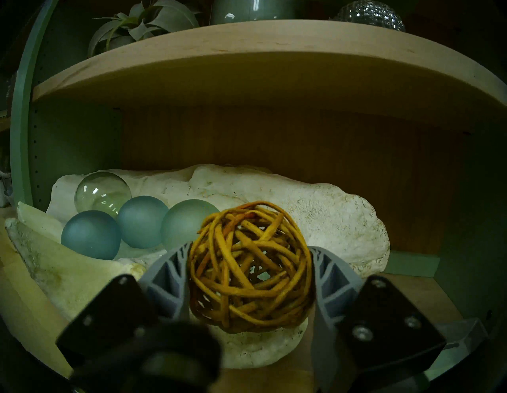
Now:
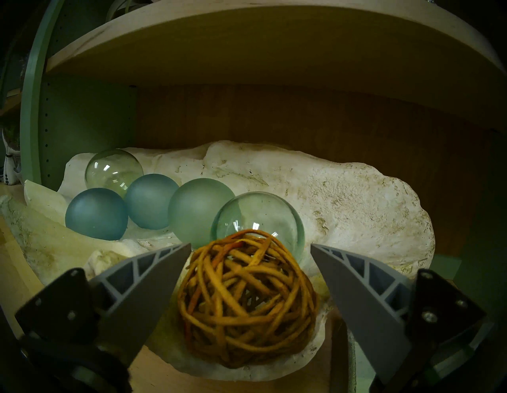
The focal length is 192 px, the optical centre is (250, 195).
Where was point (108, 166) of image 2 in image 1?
[97, 189]
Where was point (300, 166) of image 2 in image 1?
[277, 185]
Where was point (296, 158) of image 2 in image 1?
[273, 179]
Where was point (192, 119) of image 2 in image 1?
[176, 141]
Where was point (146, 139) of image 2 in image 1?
[131, 160]
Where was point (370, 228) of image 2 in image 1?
[337, 237]
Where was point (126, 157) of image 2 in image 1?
[114, 179]
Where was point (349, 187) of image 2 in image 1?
[318, 203]
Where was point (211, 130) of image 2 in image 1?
[194, 151]
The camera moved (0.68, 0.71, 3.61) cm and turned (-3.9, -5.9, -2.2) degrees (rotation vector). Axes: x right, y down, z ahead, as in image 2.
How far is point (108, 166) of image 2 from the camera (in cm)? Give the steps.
Same point in image 1: (97, 189)
Lens distortion: too large to triangulate
Depth ~ 32.8 cm
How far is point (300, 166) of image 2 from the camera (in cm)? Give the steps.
Same point in image 1: (277, 185)
Lens distortion: small
Without the rotation = (277, 185) rotated by (3.9, 5.9, 2.2) degrees = (298, 173)
Disparity in y = 173 - 166 = 7 px, too small to triangulate
Depth ~ 26.1 cm
